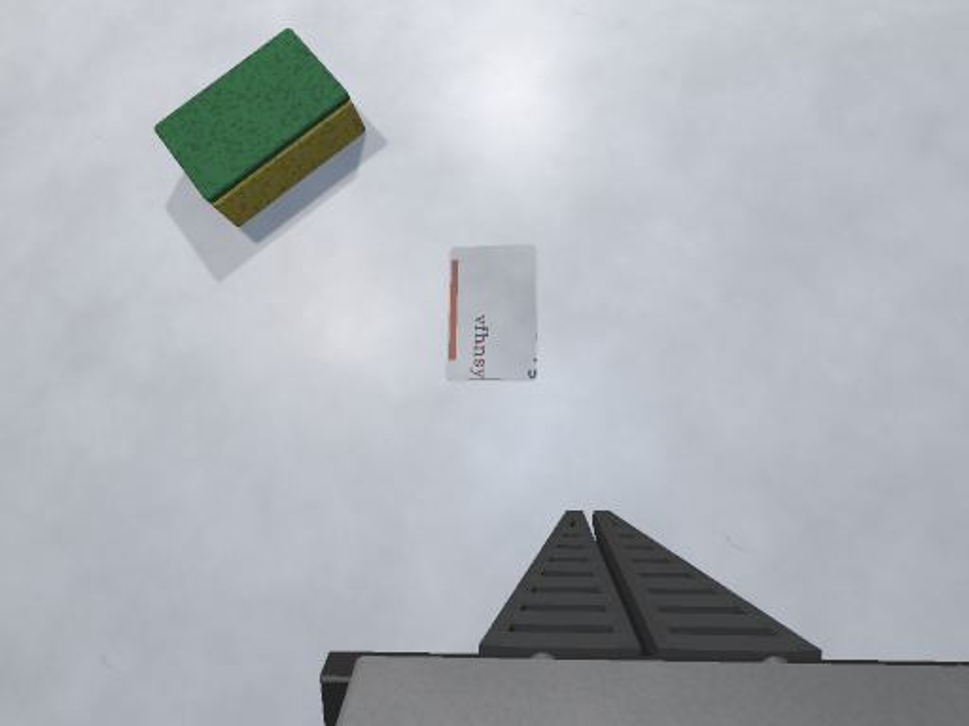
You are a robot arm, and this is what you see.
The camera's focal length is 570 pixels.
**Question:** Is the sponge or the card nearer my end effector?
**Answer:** That's the card.

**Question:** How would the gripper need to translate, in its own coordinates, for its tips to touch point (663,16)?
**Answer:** You'd move 8.6 centimeters to the right, 20.6 centimeters up and 29.7 centimeters forward.

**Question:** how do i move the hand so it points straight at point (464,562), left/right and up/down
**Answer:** 4.2 centimeters to the left and 10.9 centimeters down.

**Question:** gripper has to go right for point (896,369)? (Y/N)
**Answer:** Y.

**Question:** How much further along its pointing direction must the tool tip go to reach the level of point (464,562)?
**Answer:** Estimated 13.9 centimeters.

